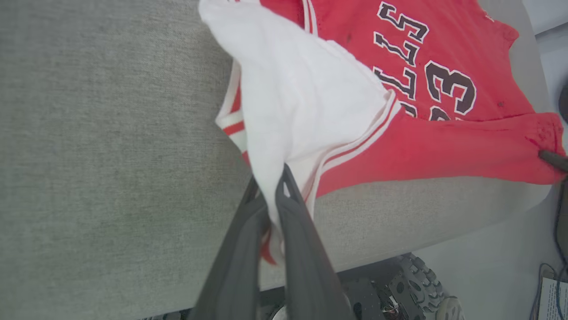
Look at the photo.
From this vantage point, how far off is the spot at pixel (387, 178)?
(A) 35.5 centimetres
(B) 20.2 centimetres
(B) 20.2 centimetres

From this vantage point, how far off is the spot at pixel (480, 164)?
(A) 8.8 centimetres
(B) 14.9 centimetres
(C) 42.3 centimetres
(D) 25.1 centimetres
(D) 25.1 centimetres

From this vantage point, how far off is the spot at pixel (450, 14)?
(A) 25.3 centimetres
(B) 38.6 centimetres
(A) 25.3 centimetres

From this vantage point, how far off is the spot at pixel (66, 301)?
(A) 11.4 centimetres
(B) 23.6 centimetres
(A) 11.4 centimetres

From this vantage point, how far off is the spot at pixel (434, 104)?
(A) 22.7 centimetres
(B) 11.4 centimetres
(A) 22.7 centimetres

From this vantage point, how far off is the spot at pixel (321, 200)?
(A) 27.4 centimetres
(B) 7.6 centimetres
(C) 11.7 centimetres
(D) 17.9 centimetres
(D) 17.9 centimetres

